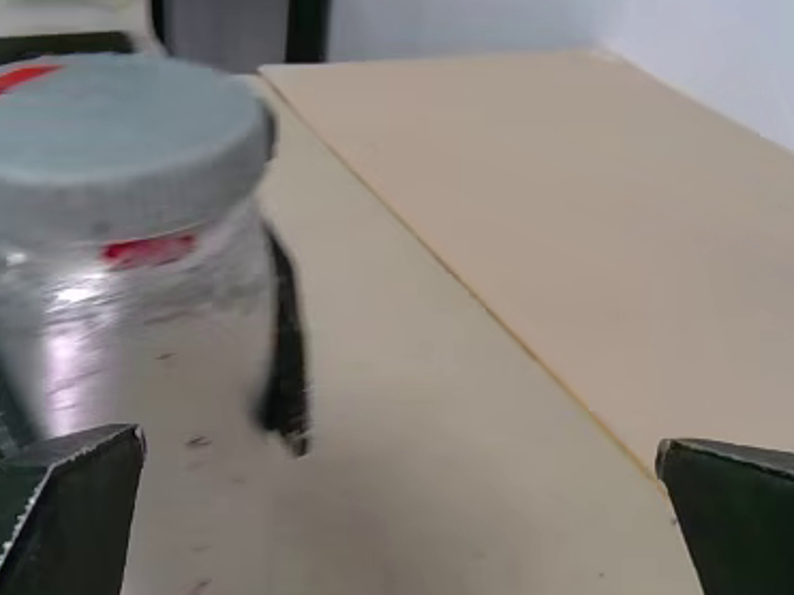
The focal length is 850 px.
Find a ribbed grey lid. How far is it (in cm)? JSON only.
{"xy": [56, 146], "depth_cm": 11.2}
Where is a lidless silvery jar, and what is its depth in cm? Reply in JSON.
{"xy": [95, 178], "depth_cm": 10.6}
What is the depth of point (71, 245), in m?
0.110
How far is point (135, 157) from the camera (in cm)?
10.9
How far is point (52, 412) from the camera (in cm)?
12.6
